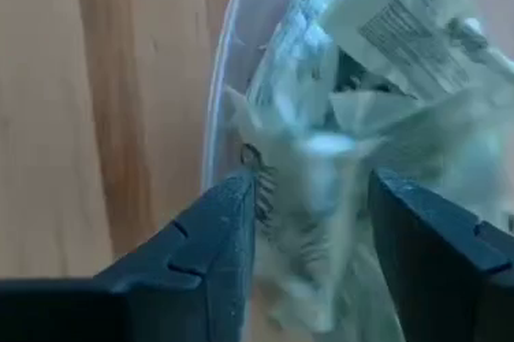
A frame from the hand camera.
**Question:** in gripper-cam coordinates, is the crumpled sachet @ [312, 218] an up move or a down move?
**Answer:** Down.

**Question:** please estimate depth for the crumpled sachet @ [312, 218]
No need to be exact.
**Answer:** ~12 centimetres.

